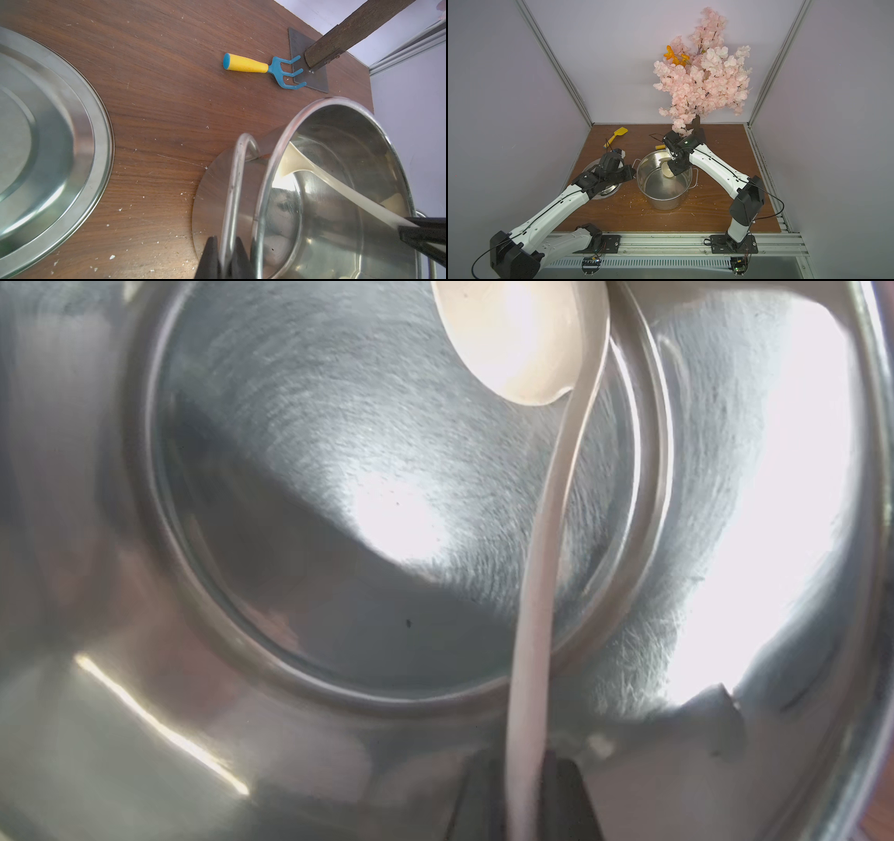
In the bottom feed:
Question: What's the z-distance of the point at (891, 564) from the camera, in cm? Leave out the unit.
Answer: 8.9

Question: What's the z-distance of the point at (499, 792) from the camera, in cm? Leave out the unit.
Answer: 8.7

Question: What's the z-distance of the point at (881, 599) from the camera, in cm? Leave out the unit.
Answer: 9.3

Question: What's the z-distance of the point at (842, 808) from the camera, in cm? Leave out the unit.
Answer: 10.3

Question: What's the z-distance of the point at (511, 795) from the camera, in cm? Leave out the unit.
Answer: 8.6

